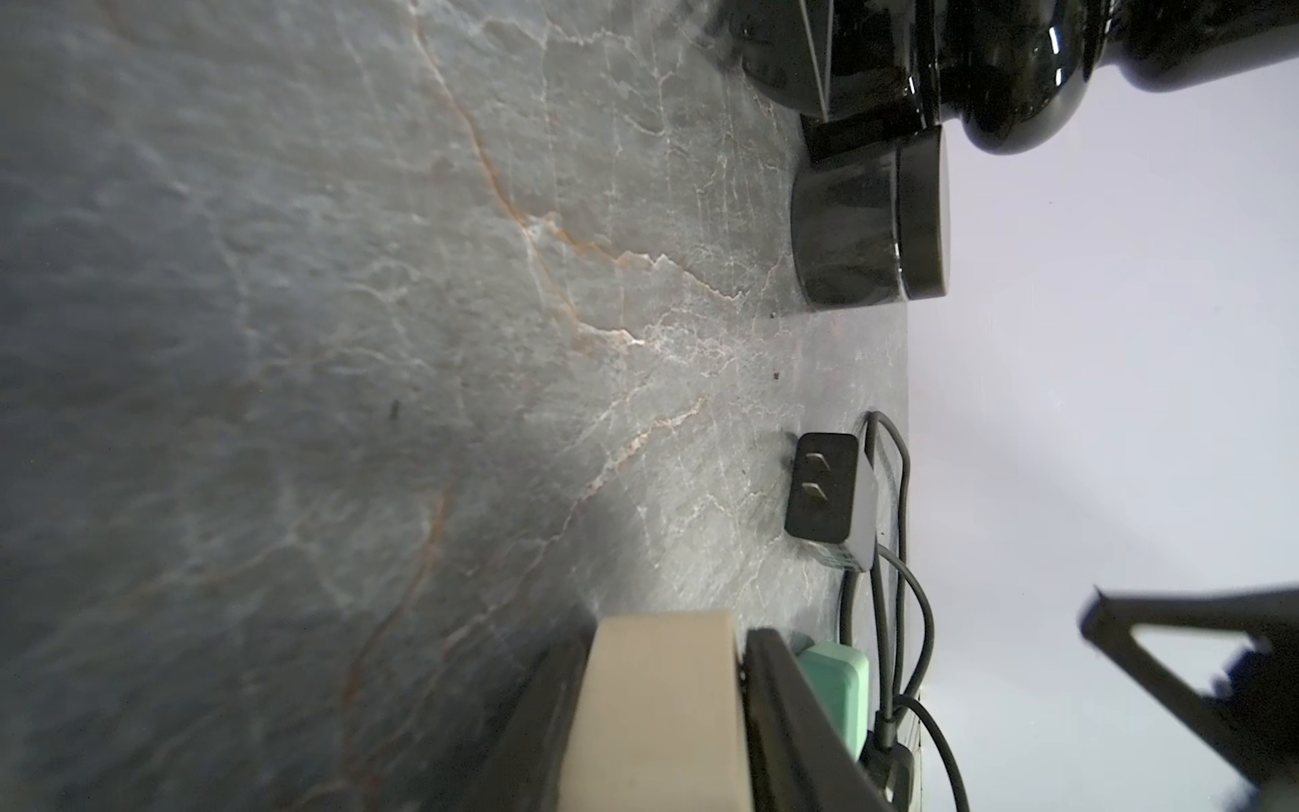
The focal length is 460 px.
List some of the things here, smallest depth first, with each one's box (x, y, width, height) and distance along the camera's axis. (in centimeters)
1. black power adapter: [785, 433, 93, 139], 19.2 cm
2. black cable: [838, 570, 21, 78], 27.6 cm

